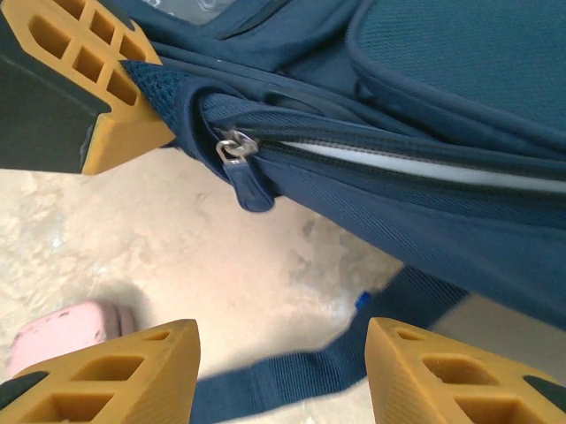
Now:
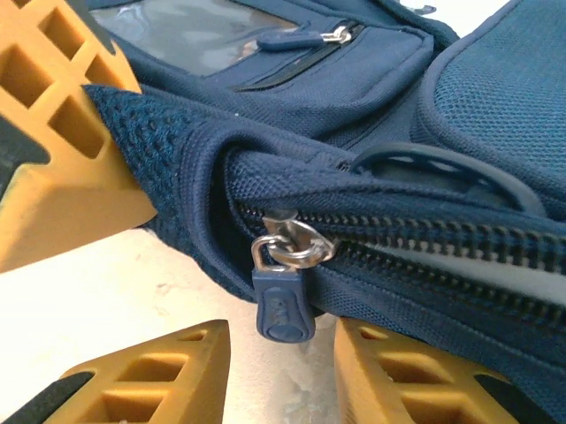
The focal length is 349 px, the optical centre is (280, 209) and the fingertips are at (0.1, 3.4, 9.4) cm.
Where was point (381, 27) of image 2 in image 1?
out of view
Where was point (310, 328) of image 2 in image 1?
[270, 200]
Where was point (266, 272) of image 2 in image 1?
[229, 163]
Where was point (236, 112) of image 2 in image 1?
[219, 58]
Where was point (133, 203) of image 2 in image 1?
[159, 129]
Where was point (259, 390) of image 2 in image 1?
[274, 261]
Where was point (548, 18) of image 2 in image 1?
out of view
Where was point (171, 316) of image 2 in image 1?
[208, 217]
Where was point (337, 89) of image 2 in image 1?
[295, 27]
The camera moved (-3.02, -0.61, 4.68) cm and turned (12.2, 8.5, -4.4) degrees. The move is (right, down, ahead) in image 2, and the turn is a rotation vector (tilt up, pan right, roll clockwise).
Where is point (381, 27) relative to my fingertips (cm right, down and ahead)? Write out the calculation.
In image 1: out of view, so can't triangulate
Depth ≈ 17.3 cm
Right of the camera = (x − centre x) × depth ÷ focal length = (381 − 280) × 17.3 ÷ 349 = 5.0 cm
Down from the camera = (y − centre y) × depth ÷ focal length = (27 − 209) × 17.3 ÷ 349 = -9.0 cm
Offset = (right, down, depth) − fingertips = (5.0, -9.0, 17.3) − (0.1, 3.4, 9.4) = (4.9, -12.4, 7.9) cm
Between the fingers? no
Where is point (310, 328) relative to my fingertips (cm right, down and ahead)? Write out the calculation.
In image 1: (270, 200)
Lens distortion: small
Without the rotation = (270, 200) rotated by (-12.2, -8.5, 4.4) degrees = (215, 273)
Disparity in x = 215 − 310 = -95 px
Pixels from centre = 215 − 280 = -65 px
Depth = (focal length × move right − pixels from centre × move ahead) ÷ disparity = (349 × (-3.02) − (-65) × 4.68) ÷ (-95) = (-1053.98 − (-304.2)) ÷ (-95) = -749.78 ÷ (-95) = 7.9 cm
Right of the camera = (x − centre x) × depth ÷ focal length = (310 − 280) × 7.9 ÷ 349 = 0.7 cm
Down from the camera = (y − centre y) × depth ÷ focal length = (328 − 209) × 7.9 ÷ 349 = 2.7 cm
Offset = (right, down, depth) − fingertips = (0.7, 2.7, 7.9) − (0.1, 3.4, 9.4) = (0.6, -0.7, -1.5) cm
Between the fingers? maybe
